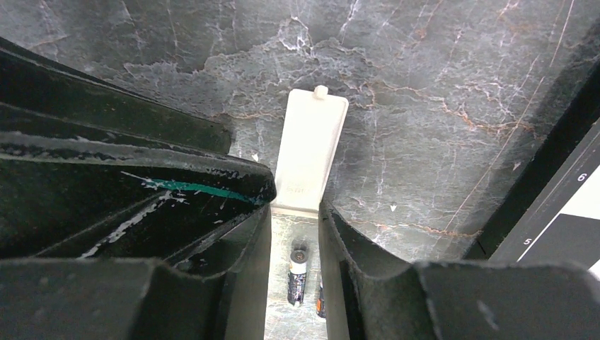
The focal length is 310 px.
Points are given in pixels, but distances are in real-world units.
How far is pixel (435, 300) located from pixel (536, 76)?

About 12.4 cm

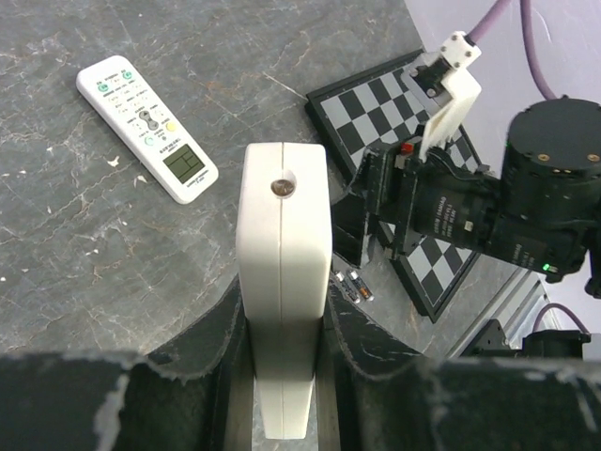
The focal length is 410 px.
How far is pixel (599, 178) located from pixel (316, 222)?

About 20.4 cm

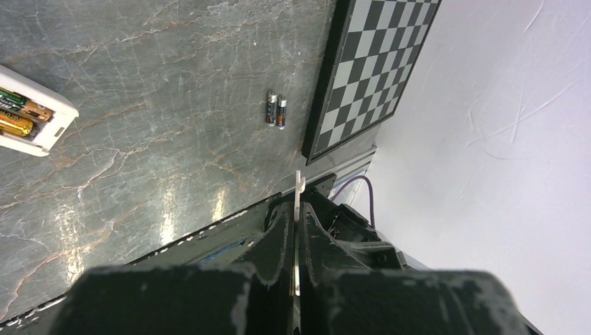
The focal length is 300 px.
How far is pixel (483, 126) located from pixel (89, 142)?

About 67.3 cm

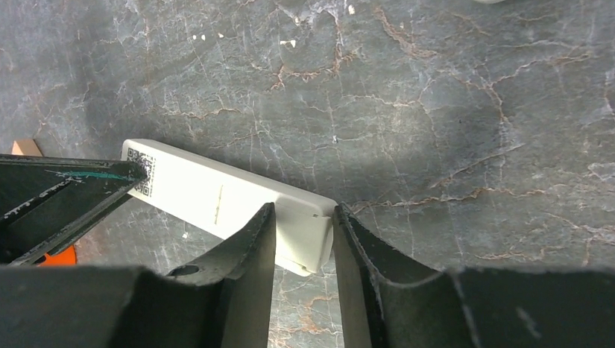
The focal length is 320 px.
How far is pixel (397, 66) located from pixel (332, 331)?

About 14.0 cm

